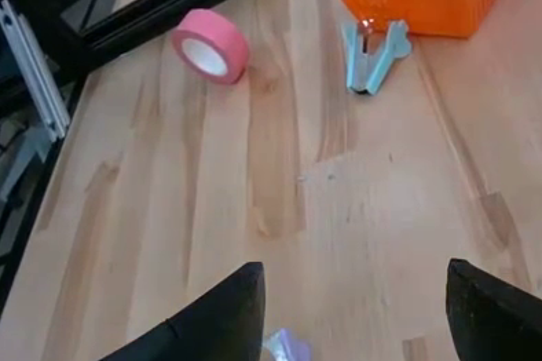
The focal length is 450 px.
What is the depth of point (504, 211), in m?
0.23
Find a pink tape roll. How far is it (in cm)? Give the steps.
Position in the image: (209, 44)
Edges: (182, 20), (242, 70)
Apparent span = √((242 − 182)² + (70 − 20)²) = 78 px
Real span ≈ 6.1 cm
Distance from the camera = focal length × real span / apparent span = 450 × 6.1 / 78 = 35.2 cm
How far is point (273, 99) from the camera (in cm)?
35.7
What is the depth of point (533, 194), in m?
0.22
